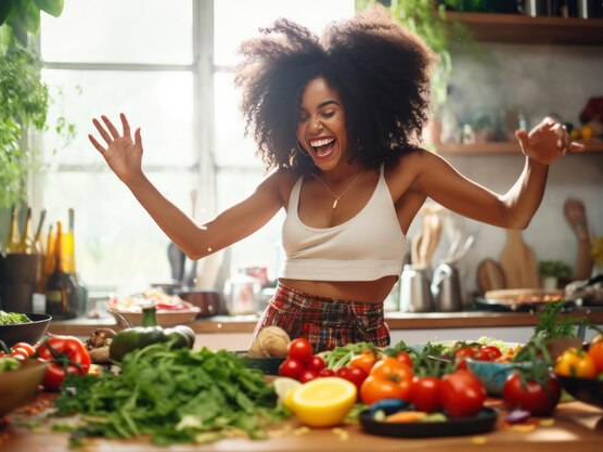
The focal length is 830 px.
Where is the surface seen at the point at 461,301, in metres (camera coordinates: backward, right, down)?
(-4.00, 0.77, 0.37)

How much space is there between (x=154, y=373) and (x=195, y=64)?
3.22 metres

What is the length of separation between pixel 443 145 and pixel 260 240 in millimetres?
1076

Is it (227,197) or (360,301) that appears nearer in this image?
(360,301)

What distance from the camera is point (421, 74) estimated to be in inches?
100

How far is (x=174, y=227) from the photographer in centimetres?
246

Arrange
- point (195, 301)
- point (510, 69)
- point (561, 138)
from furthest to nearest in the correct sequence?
point (510, 69), point (195, 301), point (561, 138)

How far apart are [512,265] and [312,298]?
227 centimetres

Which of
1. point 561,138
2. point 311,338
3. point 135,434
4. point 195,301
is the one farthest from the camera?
point 195,301

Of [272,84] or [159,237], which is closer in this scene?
[272,84]

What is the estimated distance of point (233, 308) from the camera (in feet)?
12.5

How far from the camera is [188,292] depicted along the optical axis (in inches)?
148

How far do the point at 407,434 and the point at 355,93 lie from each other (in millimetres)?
1344

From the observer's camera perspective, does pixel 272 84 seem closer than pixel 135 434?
No

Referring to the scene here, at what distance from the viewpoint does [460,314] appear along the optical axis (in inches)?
148

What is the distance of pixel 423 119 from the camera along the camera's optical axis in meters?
2.58

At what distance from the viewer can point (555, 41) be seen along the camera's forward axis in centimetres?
449

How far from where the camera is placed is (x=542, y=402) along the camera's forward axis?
53.2 inches

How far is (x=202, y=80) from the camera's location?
172 inches

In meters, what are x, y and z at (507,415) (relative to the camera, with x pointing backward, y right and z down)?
(-1.38, 0.34, 0.32)

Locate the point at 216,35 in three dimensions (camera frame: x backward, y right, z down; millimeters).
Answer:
(-4396, -454, -1018)

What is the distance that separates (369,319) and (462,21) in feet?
7.42

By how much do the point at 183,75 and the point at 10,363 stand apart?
3.14m
